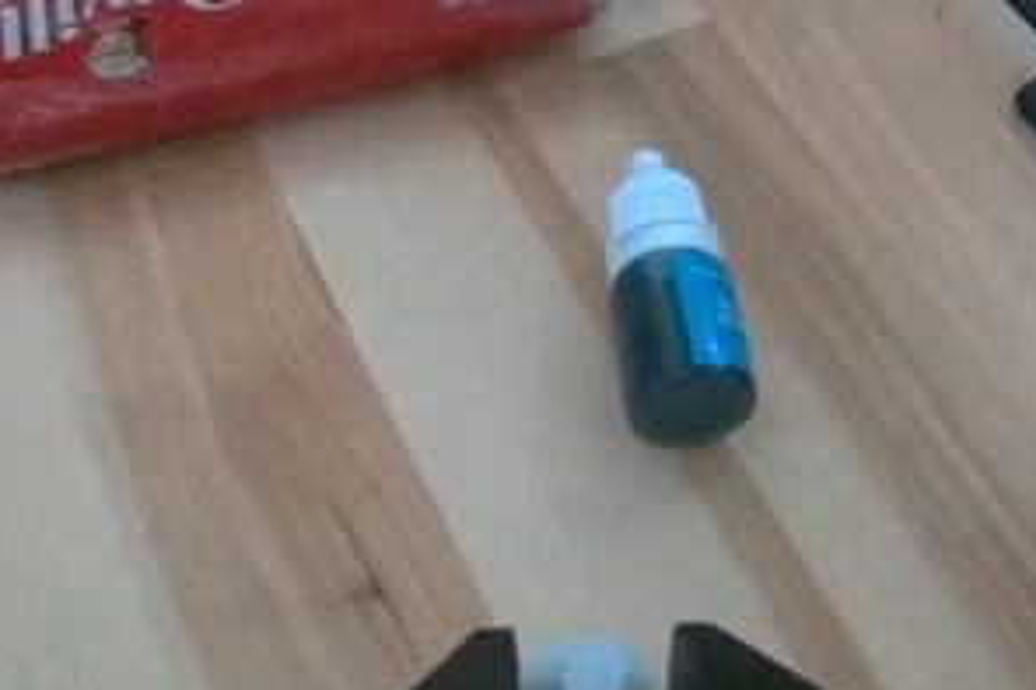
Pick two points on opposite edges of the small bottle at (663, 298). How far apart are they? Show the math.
Physical span ≈ 1.8 cm
Opposite edges: (611, 308), (732, 287)
Apparent span = sqrt((732 - 611)^2 + (308 - 287)^2) = 123 px
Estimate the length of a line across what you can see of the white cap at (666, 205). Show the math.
Physical span ≈ 1.5 cm
Opposite edges: (611, 219), (703, 197)
Apparent span = sqrt((703 - 611)^2 + (219 - 197)^2) = 95 px
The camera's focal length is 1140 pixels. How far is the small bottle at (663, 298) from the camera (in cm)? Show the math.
Depth = focal length * physical span / apparent span = 1140 * 1.8 / 123 = 16.7 cm
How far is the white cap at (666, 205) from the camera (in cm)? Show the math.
Depth = focal length * physical span / apparent span = 1140 * 1.5 / 95 = 18.0 cm
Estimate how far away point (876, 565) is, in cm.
16.2
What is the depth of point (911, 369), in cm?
17.7
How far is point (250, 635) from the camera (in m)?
0.16
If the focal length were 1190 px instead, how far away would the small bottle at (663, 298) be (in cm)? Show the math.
Depth = focal length * physical span / apparent span = 1190 * 1.8 / 123 = 17.4 cm
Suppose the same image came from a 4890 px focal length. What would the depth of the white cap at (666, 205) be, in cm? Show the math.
Depth = focal length * physical span / apparent span = 4890 * 1.5 / 95 = 77.2 cm
